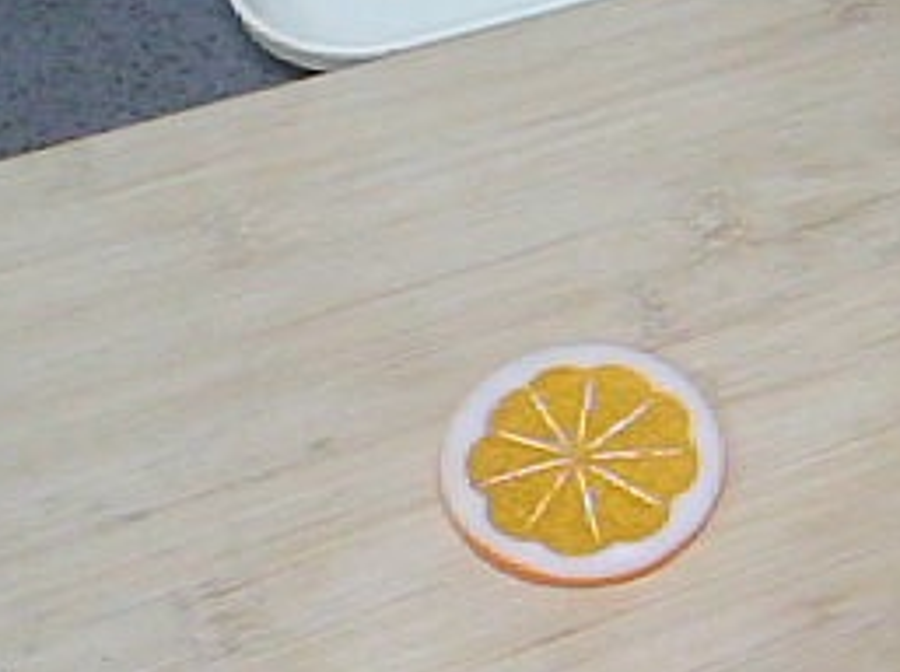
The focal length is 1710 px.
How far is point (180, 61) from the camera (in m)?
0.435
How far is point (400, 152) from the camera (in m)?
0.396
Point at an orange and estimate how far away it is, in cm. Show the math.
Pixel: (586, 449)
Edges: (442, 463), (723, 463)
Apparent size = 723 - 442 = 281 px
Actual size: about 5.6 cm
Distance from the camera = focal length * actual size / apparent size = 1710 * 5.6 / 281 = 34.1 cm
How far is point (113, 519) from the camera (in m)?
0.335
